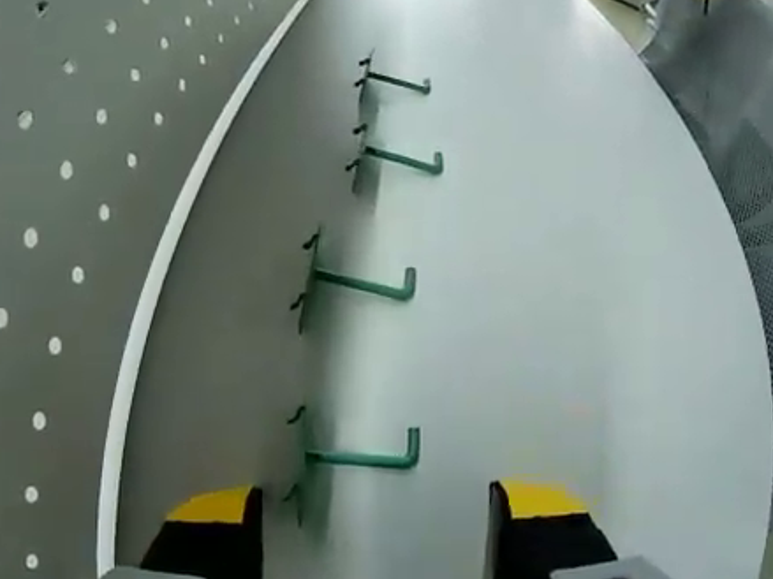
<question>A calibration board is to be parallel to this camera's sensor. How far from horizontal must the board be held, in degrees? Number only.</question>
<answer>25</answer>
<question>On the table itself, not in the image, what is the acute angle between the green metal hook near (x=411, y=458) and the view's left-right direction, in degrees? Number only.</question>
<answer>0</answer>
